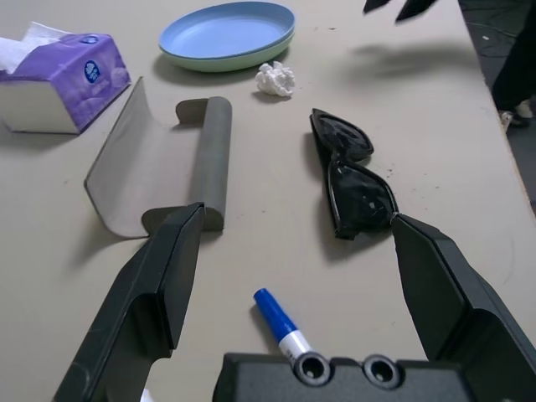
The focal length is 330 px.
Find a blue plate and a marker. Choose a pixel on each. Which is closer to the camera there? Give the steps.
Blue plate: pixel (229, 29), depth ≈ 51.2 cm
Marker: pixel (310, 366), depth ≈ 5.9 cm
Depths: 5.9 < 51.2
Closer to the camera: marker
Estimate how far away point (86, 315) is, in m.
0.209
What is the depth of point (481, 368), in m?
0.078
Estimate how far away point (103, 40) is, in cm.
37.7
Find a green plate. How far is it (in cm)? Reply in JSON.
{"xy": [257, 58], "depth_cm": 41.7}
